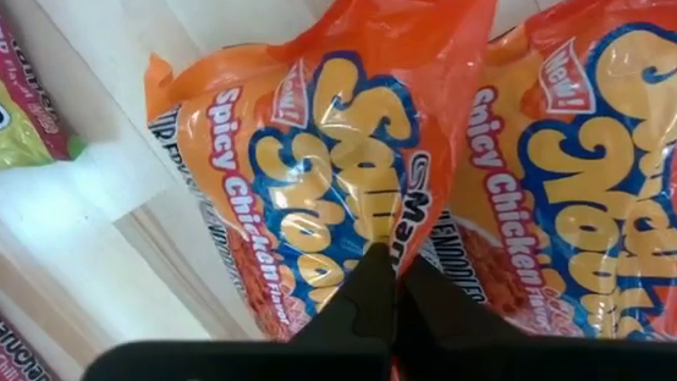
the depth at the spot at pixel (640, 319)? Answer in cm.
around 11.1 cm

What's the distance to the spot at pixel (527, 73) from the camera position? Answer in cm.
around 10.3 cm

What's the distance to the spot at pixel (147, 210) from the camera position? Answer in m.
around 0.186 m

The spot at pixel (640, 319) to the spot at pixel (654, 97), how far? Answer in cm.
around 6.5 cm

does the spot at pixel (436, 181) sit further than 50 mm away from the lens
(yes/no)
yes

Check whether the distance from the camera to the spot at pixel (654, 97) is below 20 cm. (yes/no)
yes

